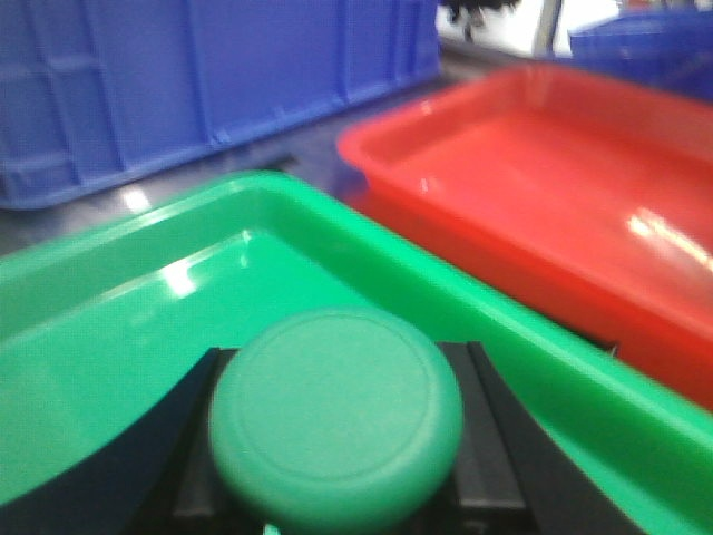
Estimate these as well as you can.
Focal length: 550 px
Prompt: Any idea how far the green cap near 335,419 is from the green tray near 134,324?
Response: 21.8 cm.

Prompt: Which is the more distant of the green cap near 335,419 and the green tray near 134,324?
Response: The green tray.

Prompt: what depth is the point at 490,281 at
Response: 29.0 cm.

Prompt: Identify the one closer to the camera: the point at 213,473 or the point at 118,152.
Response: The point at 213,473.

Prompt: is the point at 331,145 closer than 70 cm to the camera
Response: Yes.

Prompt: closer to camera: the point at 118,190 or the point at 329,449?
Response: The point at 329,449.

